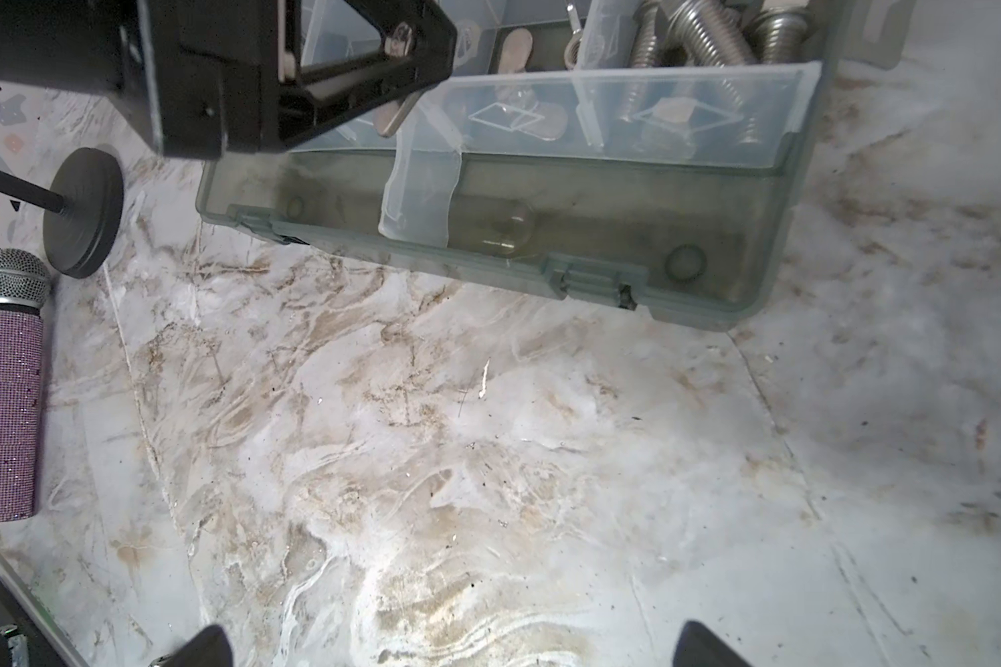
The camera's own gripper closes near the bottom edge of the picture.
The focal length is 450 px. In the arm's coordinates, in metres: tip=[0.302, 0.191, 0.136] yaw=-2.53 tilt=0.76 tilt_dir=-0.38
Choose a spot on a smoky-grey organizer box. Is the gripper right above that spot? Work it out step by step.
Smoky-grey organizer box: pixel (603, 214)
Spot straight below the gripper: (580, 554)
Offset right in the image ≈ 0.017 m
Offset up in the image ≈ 0.143 m
Image right, in the arm's axes = (cos(yaw), sin(yaw)) = (cos(-2.53), sin(-2.53)) = (-0.819, -0.574)
Image up, in the arm's axes = (-sin(yaw), cos(yaw)) = (0.574, -0.819)
Move = offset right × image right + offset up × image up = 0.017 × (-0.819, -0.574) + 0.143 × (0.574, -0.819) = (0.068, -0.127) m
Target = tip + move = (0.302, 0.191) + (0.068, -0.127) = (0.370, 0.064) m
Length of the move = √(0.068² + (-0.127)²) = 0.144 m
Lined up (within 0.02 m)? 0.144 ≥ 0.02, so no
